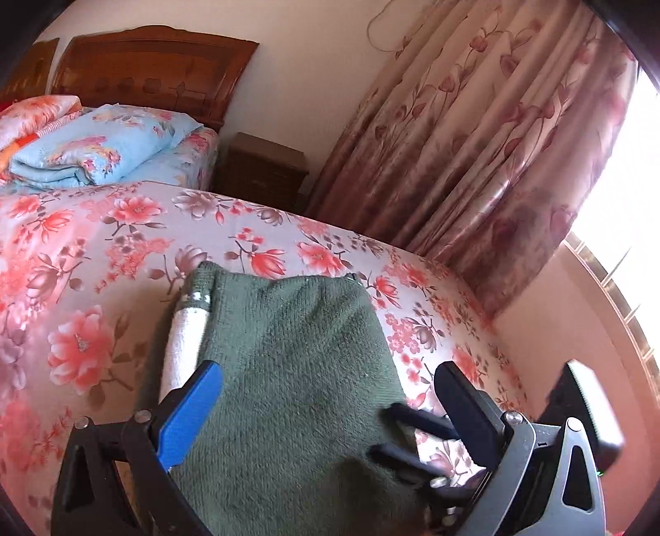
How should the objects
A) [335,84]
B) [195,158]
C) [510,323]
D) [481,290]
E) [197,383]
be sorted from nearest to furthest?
[197,383], [510,323], [481,290], [195,158], [335,84]

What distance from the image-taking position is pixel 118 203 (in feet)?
0.85

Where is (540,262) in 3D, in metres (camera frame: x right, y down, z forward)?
(0.525, -0.059, 0.458)

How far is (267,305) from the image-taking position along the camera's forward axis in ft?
0.66

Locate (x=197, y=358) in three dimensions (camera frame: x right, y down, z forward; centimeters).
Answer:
(-7.9, 4.4, 13.6)

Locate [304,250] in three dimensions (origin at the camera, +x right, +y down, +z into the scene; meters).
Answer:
(-0.036, -0.057, 0.389)

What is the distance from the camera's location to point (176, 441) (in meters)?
0.06

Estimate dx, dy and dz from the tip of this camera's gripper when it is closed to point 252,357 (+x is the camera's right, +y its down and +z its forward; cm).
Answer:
(-5.0, 1.3, 3.1)

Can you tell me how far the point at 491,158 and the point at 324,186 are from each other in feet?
3.59

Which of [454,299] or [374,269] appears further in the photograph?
[454,299]

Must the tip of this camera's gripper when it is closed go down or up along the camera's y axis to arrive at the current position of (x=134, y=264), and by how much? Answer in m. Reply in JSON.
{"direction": "up", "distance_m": 0.059}

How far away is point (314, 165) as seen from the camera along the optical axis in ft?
5.34

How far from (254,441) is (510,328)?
64.9cm

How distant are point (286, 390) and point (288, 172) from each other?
1.35m

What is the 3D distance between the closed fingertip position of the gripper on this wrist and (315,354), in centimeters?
6.1

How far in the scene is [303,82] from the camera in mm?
1179

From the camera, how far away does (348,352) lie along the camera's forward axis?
0.20m

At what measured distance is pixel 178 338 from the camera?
0.444ft

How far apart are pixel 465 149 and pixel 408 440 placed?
2.446 ft

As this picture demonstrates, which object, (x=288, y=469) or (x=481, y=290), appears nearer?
(x=288, y=469)

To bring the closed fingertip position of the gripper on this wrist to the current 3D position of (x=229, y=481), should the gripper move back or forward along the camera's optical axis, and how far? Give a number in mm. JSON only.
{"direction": "back", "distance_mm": 33}

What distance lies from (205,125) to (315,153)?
0.76m

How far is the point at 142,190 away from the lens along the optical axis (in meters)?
0.30

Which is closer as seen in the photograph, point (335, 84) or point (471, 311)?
point (471, 311)

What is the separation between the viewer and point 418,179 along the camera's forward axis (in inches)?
30.19

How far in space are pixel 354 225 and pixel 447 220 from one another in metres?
0.55

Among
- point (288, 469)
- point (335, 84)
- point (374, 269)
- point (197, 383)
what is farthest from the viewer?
point (335, 84)
